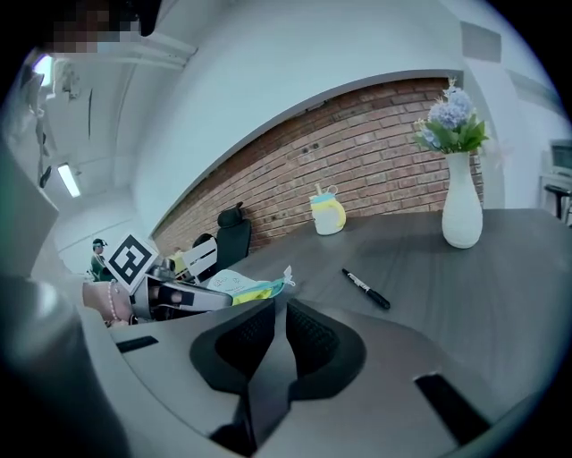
Question: Pixel (197, 187): more than 0.8 metres from the lens or not?
Answer: yes

Question: Out of pixel (319, 206) and pixel (273, 206), which one is the farther away?
Answer: pixel (273, 206)

Question: How far away from the viewer does pixel (222, 283) sit, in m?
Answer: 0.347

Question: Can you tell if pixel (350, 211) is closer to the camera than pixel (297, 214)?
Answer: yes

Question: What's the camera depth reading for pixel (184, 207), in m?
Answer: 1.553

Question: How far do you reckon pixel (197, 187) is from pixel (297, 214), in m?
Answer: 1.167

Question: Q: distance between pixel (350, 211) and pixel (184, 207), in m?
Answer: 1.907

